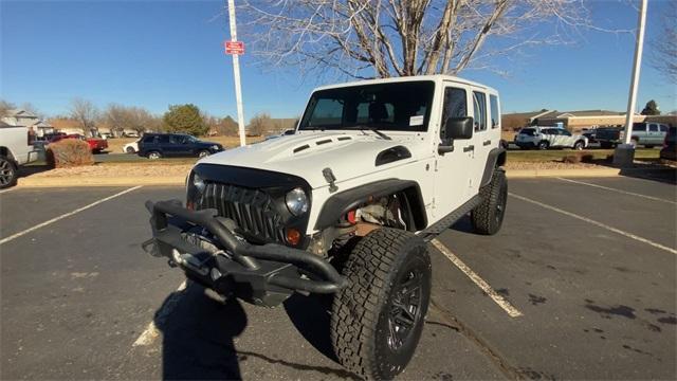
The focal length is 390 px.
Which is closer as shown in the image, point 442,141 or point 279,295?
point 279,295

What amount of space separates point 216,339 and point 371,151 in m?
1.87

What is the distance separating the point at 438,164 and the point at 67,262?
4400 mm

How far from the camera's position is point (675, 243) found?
203 inches

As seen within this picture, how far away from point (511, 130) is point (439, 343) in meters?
73.7

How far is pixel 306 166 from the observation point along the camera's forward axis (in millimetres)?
2527

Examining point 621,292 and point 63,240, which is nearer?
point 621,292

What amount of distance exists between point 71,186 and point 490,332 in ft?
36.1

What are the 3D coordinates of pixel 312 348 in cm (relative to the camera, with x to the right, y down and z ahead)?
(-19, 117, 286)

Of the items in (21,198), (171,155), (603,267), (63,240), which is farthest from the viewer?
(171,155)

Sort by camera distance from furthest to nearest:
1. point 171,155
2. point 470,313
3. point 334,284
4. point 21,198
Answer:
point 171,155, point 21,198, point 470,313, point 334,284

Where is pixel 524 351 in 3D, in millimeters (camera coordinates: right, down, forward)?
(1335, 1160, 2789)

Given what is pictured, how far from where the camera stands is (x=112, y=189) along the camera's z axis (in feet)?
32.0

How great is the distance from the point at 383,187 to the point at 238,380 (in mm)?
1588

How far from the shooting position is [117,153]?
101 ft

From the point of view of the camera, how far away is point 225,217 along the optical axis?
264 cm

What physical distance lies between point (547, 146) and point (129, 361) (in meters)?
29.7

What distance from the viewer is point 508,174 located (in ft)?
37.7

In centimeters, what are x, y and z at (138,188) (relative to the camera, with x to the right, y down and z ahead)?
(-509, -4, 984)

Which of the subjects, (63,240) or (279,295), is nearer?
(279,295)

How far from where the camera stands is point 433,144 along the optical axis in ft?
11.5

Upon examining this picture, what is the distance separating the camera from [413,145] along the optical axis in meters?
3.37

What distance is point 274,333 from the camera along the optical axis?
3061 mm
